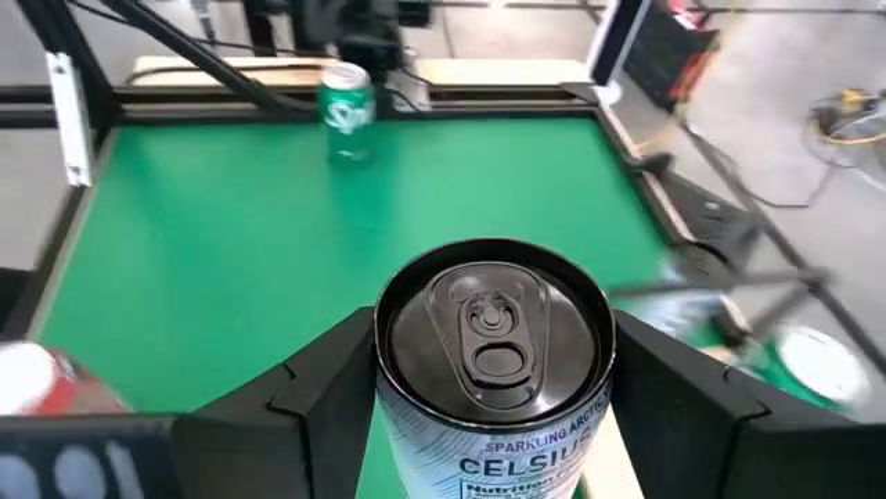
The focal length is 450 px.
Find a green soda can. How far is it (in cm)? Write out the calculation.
Pixel: (346, 85)
Edge pixels: (346, 63), (346, 160)
Size in the image = 160 - 63 = 97 px
True size ≈ 11.8 cm
Depth = focal length · true size / size in the image = 450 · 11.8 / 97 = 54.7 cm
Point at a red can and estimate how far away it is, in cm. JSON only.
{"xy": [47, 386], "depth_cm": 28.8}
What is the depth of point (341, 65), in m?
0.54
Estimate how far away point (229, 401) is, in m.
0.06
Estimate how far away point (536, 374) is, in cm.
9.0
